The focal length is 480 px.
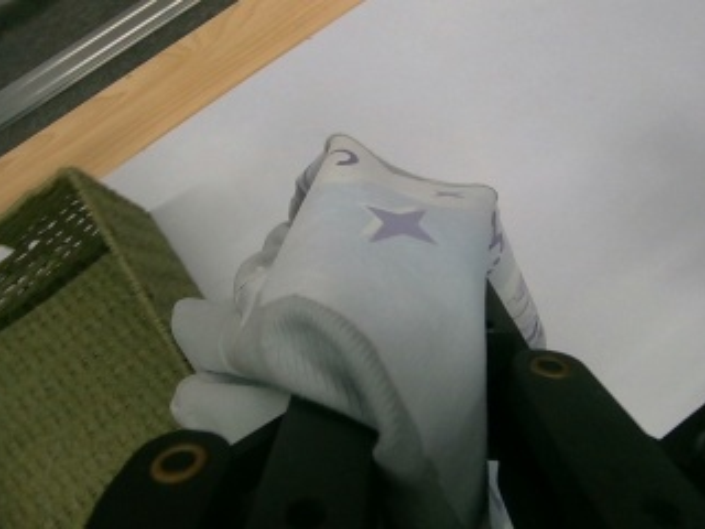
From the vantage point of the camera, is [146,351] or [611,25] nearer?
[146,351]

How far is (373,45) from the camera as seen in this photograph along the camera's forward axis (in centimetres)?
47.8

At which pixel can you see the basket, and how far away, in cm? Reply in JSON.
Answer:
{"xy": [34, 331], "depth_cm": 43.6}

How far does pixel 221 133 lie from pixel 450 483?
455 mm

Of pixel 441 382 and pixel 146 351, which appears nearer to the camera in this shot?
pixel 441 382

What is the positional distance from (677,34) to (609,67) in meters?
0.078

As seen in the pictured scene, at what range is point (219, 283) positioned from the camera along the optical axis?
1.466ft

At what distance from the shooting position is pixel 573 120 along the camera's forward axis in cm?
45.2

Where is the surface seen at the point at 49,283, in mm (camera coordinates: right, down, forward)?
(-270, 17, 434)

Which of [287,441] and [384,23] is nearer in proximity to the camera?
[287,441]

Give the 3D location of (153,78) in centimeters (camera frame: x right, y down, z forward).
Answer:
(-20.7, -19.4, 50.3)

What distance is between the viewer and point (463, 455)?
0.071m

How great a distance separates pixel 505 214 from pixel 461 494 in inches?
15.72

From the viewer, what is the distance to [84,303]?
0.439 meters

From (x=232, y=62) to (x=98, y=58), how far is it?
91.3 centimetres

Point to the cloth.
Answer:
(384,287)

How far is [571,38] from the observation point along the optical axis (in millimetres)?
467

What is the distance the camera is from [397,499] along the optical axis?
0.067 m

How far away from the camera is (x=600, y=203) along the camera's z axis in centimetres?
43.7
